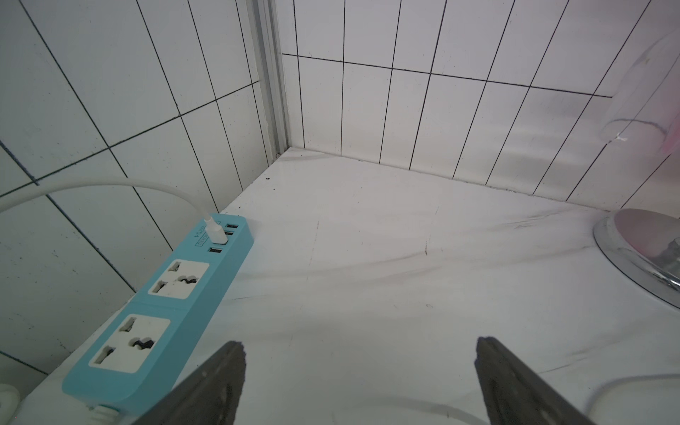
gap between jaw tips and the blue power strip seen at column 126, row 372?
About 0.167 metres.
Which way to the white plug seen at column 213, row 229 from the tool tip, left or right?
For the white plug seen at column 213, row 229, it's left.
In the direction the gripper is pointing, how far off is the white plug seen at column 213, row 229?
Roughly 0.149 metres ahead of the tips.
